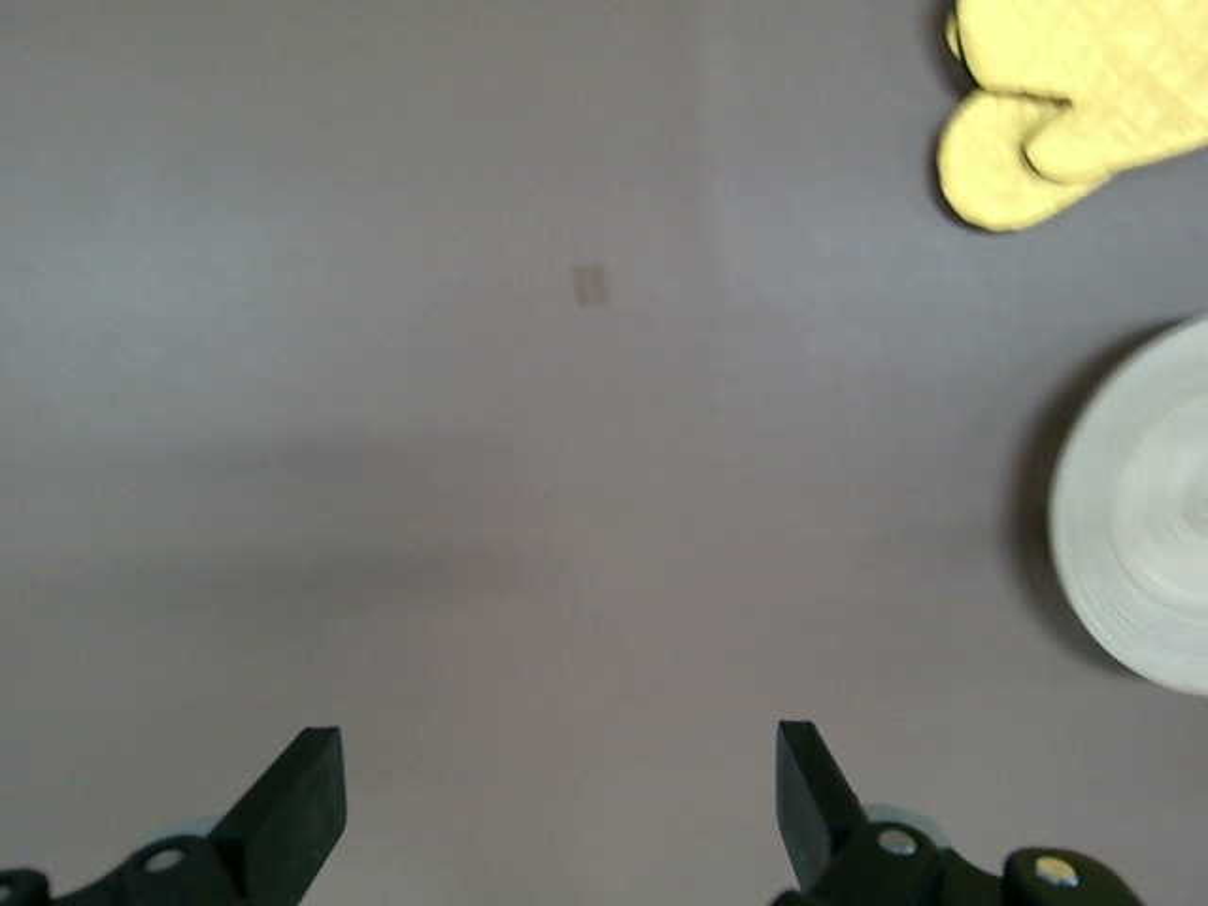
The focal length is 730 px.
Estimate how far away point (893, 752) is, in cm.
61.8
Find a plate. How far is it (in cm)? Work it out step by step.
Pixel: (1129, 482)
Edges: (1128, 357), (1128, 667)
Apparent size = 667 - 357 = 310 px
True size ≈ 24.1 cm
Depth = focal length · true size / apparent size = 730 · 24.1 / 310 = 56.8 cm
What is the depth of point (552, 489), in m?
0.576
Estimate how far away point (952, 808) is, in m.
0.628
